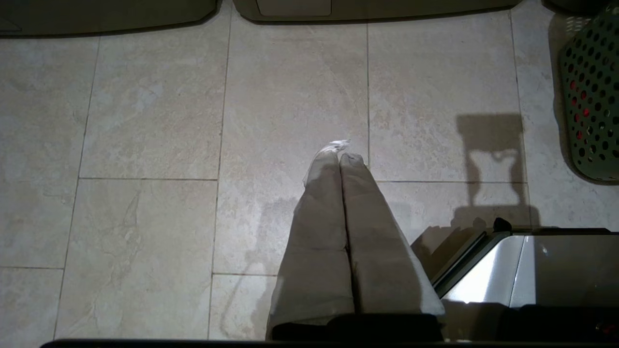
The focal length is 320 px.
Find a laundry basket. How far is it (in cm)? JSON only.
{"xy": [592, 96], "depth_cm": 59.1}
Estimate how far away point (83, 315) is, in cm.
67.4
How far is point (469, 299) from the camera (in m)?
0.406
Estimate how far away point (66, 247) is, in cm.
70.3
